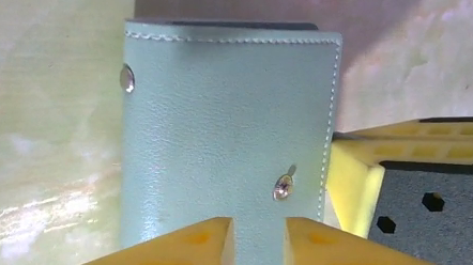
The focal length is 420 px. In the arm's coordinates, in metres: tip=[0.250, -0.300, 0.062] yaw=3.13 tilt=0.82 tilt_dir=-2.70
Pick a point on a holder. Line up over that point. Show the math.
Holder: at (222, 135)
Spot straight below the gripper: (186, 174)
Error right in the picture ≈ 0.012 m
Error up in the picture ≈ 0.010 m
Picture right, in the arm's axes = (cos(yaw), sin(yaw)) = (cos(3.13), sin(3.13)) = (-1.000, 0.012)
Picture up, in the arm's axes = (-sin(yaw), cos(yaw)) = (-0.012, -1.000)
Move = error right × picture right + error up × picture up = 0.012 × (-1.000, 0.012) + 0.010 × (-0.012, -1.000) = (-0.012, -0.010) m
Goal = tip + move = (0.250, -0.300) + (-0.012, -0.010) = (0.238, -0.310) m
Distance to move = √((-0.012)² + (-0.010)²) = 0.016 m
Already lined up (within 0.02 m)? 0.016 < 0.02, so yes
